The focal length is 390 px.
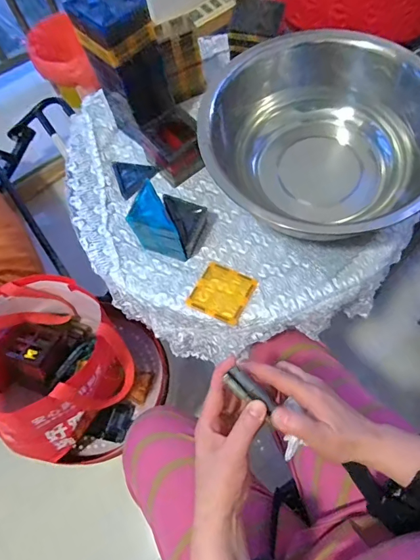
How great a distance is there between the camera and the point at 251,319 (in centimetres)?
54.1

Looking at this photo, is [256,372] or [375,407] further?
[375,407]

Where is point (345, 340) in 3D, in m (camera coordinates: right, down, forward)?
(0.424, 0.190, 1.166)

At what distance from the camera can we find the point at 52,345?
2.499ft

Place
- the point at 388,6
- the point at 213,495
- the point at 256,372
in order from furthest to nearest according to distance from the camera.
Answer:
the point at 388,6 > the point at 256,372 > the point at 213,495

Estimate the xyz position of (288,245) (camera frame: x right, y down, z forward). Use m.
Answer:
(0.121, -0.050, 0.587)

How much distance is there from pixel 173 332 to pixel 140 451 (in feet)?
0.609

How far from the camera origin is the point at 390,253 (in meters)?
0.570

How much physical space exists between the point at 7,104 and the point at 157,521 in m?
1.654

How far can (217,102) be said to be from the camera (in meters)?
0.558

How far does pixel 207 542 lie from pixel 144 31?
2.046 feet

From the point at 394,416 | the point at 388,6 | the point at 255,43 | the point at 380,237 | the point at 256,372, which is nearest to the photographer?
the point at 256,372

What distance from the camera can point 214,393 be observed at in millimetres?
408

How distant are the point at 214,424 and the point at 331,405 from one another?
0.403 feet

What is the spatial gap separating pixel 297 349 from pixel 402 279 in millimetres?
663

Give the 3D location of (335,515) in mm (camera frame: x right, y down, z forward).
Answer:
(160, 300, 457)

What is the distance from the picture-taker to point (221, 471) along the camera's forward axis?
35.7cm

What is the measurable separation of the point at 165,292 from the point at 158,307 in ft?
0.079

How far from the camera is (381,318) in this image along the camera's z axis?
1.091m

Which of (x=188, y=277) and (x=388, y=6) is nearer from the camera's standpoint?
(x=188, y=277)

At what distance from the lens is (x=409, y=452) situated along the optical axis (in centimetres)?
35.7

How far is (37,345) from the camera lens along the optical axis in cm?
75.1

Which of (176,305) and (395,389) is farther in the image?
(395,389)
